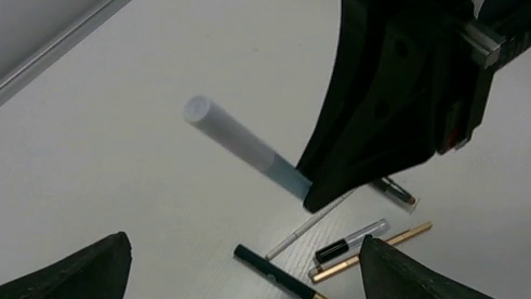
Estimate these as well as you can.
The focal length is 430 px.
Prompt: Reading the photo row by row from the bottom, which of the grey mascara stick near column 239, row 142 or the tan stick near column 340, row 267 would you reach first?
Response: The tan stick.

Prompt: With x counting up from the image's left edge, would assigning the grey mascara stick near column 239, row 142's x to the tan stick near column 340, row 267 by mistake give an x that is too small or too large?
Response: Too small.

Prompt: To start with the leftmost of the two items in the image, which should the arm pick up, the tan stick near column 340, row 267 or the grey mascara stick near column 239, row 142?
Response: The grey mascara stick.

